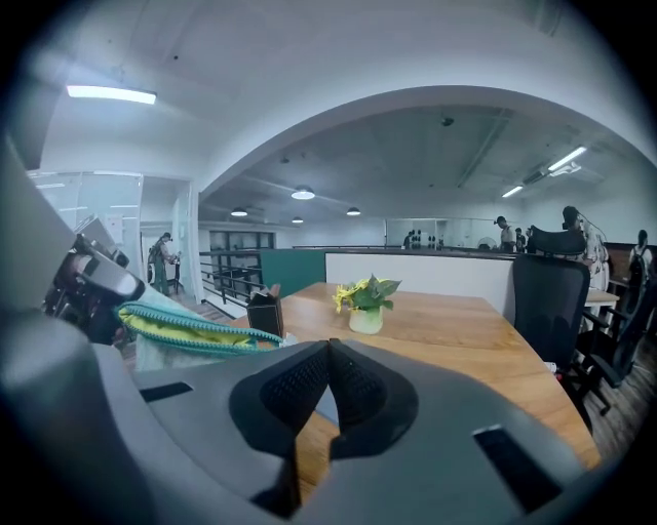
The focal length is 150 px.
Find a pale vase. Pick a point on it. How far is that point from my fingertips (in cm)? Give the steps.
Where the fingertips would meet: at (320, 335), depth ≈ 10.7 cm
Pale vase: at (363, 321), depth ≈ 44.1 cm
Forward = object depth − fingertip depth = 44.1 − 10.7 = 33.4 cm
Right of the fingertips ≈ 10.8 cm
Down from the fingertips ≈ 12.2 cm
Straight-line distance = √(forward² + right² + down²) = √(33.4² + 10.8² + 12.2²) = 37.2 cm
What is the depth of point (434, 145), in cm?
236.8
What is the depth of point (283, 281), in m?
1.278
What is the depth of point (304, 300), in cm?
73.5
